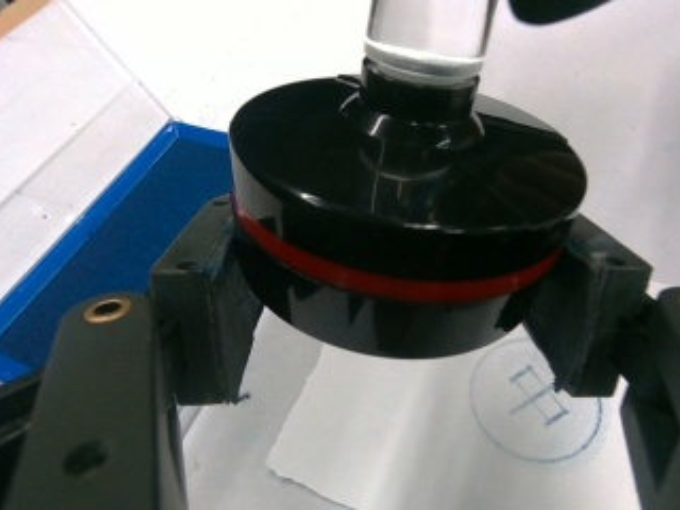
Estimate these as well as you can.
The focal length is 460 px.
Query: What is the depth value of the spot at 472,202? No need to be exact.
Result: 7 cm
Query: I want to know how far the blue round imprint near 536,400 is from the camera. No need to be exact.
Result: 14 cm
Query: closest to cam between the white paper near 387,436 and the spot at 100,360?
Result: The spot at 100,360
